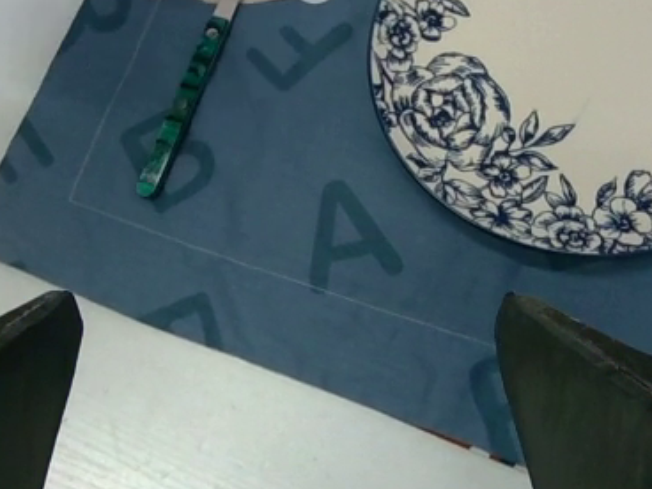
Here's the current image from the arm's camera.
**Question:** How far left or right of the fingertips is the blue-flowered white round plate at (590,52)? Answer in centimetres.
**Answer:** Right by 16.3 centimetres.

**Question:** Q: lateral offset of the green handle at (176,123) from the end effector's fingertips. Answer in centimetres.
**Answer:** Left by 6.2 centimetres.

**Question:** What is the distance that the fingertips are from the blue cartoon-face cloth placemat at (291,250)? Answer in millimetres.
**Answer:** About 224 millimetres.

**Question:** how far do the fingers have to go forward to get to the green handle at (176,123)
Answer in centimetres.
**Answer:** About 21.4 centimetres.

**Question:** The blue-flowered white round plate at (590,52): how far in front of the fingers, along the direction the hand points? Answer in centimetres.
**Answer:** About 22.6 centimetres.

